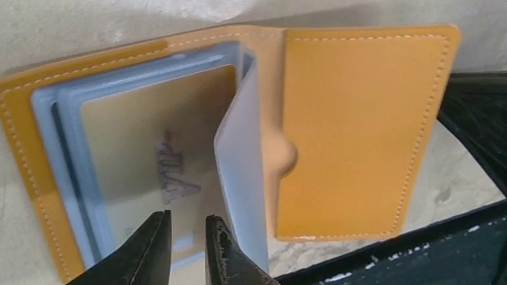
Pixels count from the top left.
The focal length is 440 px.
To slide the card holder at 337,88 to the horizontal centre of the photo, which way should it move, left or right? left
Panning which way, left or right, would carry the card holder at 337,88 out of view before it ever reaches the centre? left
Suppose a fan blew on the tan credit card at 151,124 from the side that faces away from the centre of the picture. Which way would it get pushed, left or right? right
